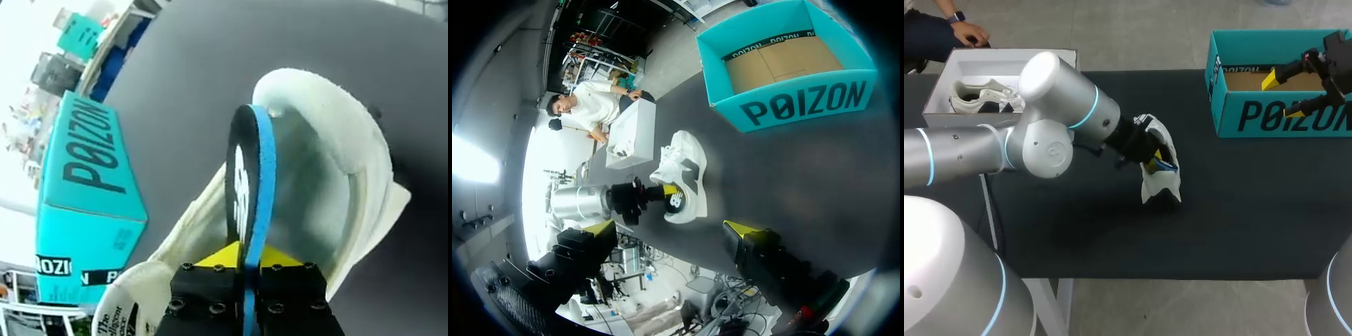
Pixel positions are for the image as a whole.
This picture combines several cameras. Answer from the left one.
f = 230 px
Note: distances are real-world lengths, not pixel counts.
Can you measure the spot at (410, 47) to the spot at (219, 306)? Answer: 234 mm
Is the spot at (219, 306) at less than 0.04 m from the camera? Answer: no
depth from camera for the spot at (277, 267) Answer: 86 mm
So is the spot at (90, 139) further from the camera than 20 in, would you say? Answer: no
